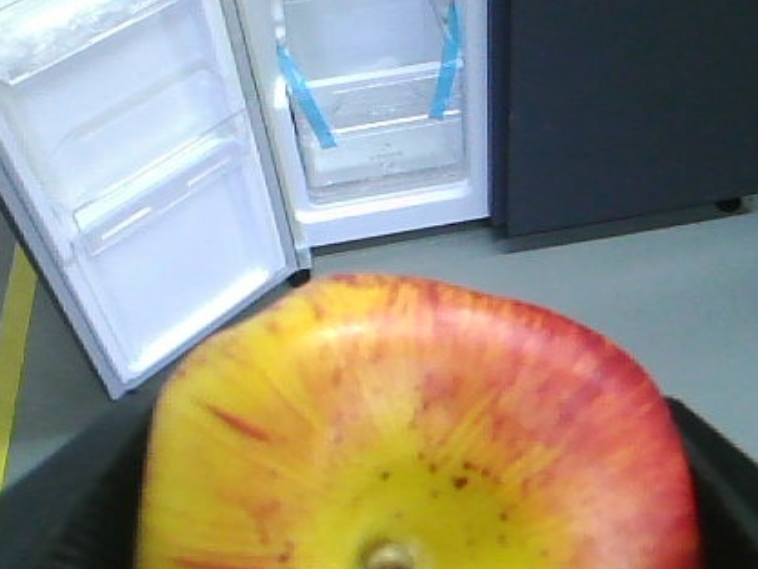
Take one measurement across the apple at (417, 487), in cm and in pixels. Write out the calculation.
True size ≈ 5.7 cm
Endpoints: (146, 487), (689, 487)
Size in the image = 689 − 146 = 543 px
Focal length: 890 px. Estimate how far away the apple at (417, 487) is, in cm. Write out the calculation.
Distance = focal length × true size ÷ size in the image = 890 × 5.7 ÷ 543 = 9.3 cm
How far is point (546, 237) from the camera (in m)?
1.64
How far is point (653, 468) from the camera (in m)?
0.09
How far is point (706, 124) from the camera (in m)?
1.48
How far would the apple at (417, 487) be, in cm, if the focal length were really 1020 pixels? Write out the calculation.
Distance = focal length × true size ÷ size in the image = 1020 × 5.7 ÷ 543 = 10.7 cm
